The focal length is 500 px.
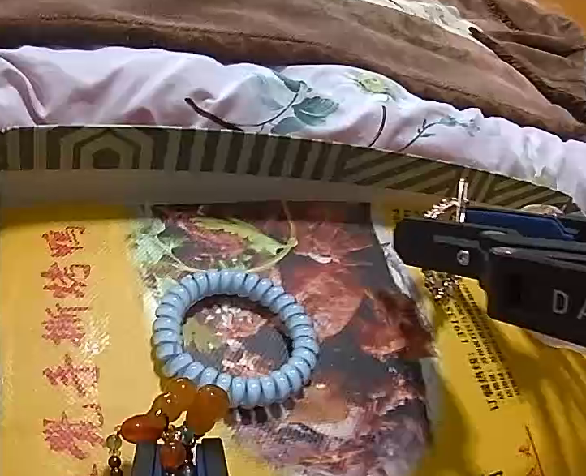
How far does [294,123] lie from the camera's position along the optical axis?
1.395 ft

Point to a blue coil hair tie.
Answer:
(234, 336)

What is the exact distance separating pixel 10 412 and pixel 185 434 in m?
0.052

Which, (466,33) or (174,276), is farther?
(466,33)

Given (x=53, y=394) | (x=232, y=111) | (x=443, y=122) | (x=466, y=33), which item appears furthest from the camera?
(x=466, y=33)

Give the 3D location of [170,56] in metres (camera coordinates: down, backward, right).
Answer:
(-0.159, -0.402, -0.097)

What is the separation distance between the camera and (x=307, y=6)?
2.175ft

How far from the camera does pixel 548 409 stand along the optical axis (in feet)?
0.648

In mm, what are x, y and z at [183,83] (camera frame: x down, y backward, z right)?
(-128, -388, -83)

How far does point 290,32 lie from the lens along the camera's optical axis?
1.733 feet

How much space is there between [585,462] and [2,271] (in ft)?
0.846

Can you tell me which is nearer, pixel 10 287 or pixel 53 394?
pixel 53 394

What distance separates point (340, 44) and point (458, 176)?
1.263ft

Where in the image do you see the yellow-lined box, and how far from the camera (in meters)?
[58,340], 0.141 meters

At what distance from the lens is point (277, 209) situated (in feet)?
0.724

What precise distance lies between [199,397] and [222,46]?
0.396 meters

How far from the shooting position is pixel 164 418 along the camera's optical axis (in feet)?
0.408

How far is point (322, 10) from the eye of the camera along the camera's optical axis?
2.222 feet

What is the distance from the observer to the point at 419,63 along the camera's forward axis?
673 mm
